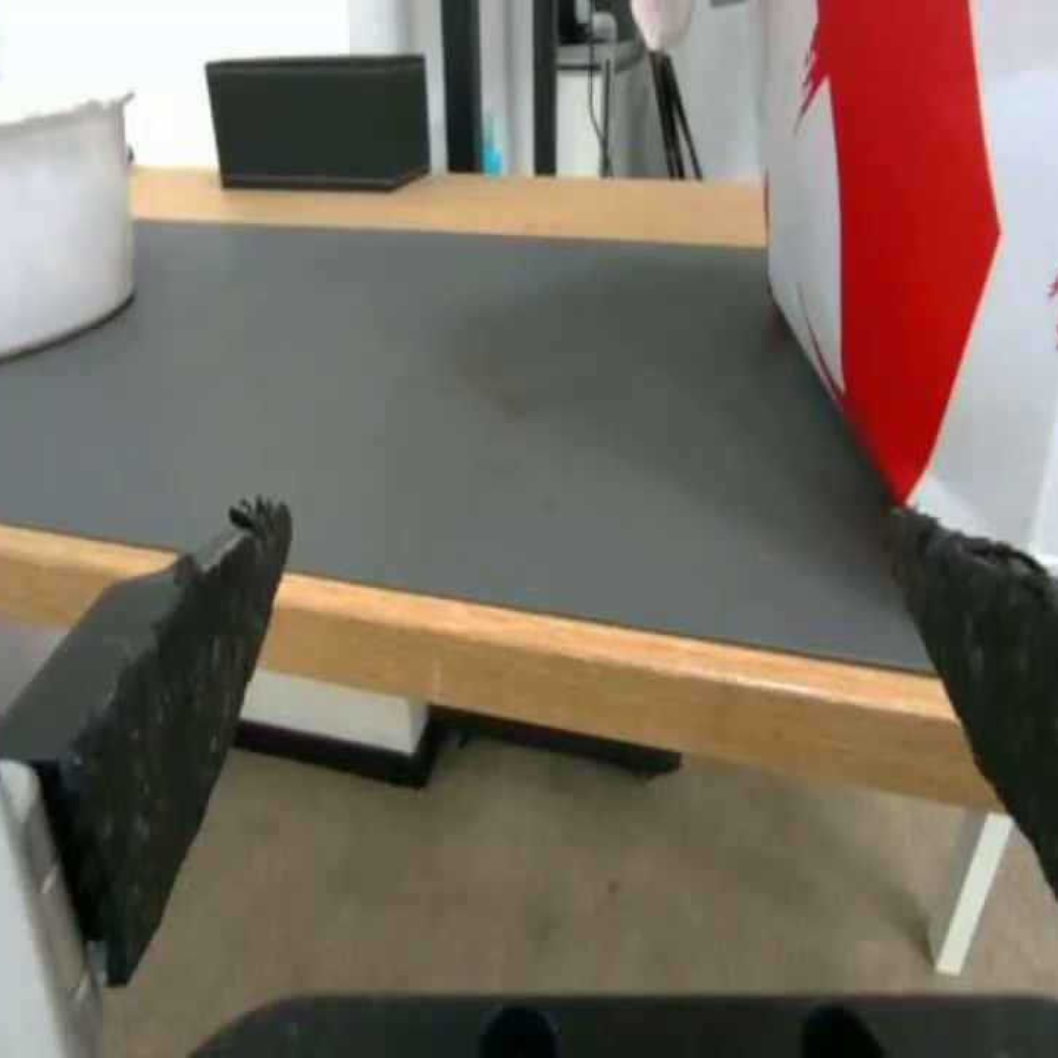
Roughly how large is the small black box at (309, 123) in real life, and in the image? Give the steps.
True size ≈ 22.4 cm
Opposite edges: (215, 126), (426, 121)
Size in pixels = √((426 − 215)² + (126 − 121)²) = 211 px
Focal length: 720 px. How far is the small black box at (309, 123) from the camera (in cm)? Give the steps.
Depth = focal length × true size ÷ size in pixels = 720 × 22.4 ÷ 211 = 76.4 cm
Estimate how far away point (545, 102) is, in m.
1.421
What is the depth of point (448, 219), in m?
0.636
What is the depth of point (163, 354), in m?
0.399
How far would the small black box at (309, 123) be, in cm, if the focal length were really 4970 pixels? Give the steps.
Depth = focal length × true size ÷ size in pixels = 4970 × 22.4 ÷ 211 = 527.6 cm
